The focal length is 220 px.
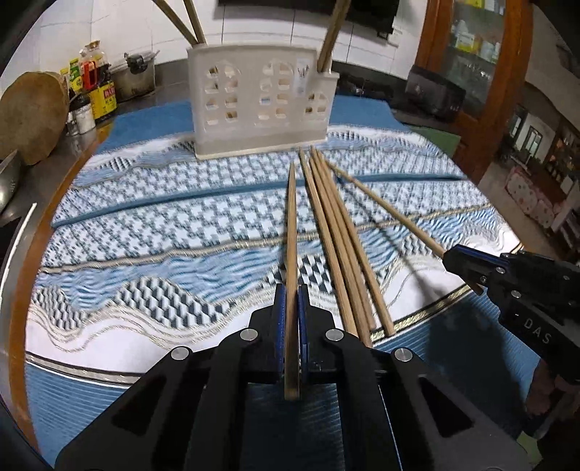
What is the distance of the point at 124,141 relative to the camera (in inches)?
11.27

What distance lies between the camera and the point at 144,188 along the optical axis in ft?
0.677

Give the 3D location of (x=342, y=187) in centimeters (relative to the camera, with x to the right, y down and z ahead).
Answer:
(5.6, -5.2, 24.5)

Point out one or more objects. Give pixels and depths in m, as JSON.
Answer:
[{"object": "white holder", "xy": [261, 105], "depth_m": 0.230}]

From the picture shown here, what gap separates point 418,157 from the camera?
0.334m

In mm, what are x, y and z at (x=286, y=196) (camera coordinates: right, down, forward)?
(-6, -37, 222)

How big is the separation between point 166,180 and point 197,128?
0.235 ft

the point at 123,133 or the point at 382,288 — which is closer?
the point at 382,288

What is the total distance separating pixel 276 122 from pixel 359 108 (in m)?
0.310

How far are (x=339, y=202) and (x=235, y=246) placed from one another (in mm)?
110

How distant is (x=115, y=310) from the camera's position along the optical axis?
0.122 meters

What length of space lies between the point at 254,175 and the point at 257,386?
20.2 cm

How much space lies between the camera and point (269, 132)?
0.863 ft

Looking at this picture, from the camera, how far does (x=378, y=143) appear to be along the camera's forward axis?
1.136 ft

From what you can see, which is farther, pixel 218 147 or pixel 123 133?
pixel 123 133

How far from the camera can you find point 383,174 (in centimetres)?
27.2

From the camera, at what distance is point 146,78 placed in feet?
1.831

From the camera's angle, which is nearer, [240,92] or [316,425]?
[316,425]
